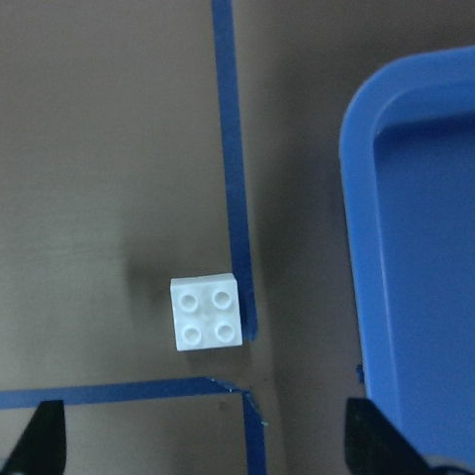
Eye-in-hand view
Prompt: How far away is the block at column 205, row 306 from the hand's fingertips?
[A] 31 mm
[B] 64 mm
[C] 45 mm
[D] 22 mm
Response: [B] 64 mm

